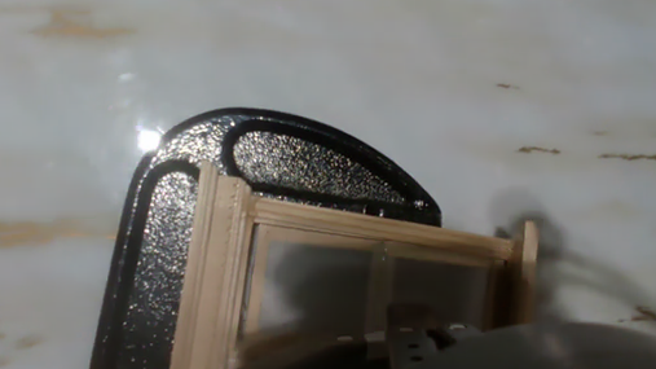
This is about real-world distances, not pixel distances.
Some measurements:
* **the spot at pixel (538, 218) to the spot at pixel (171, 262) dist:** 0.180m.
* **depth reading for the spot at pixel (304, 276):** 0.260m.
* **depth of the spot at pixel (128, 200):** 0.251m.
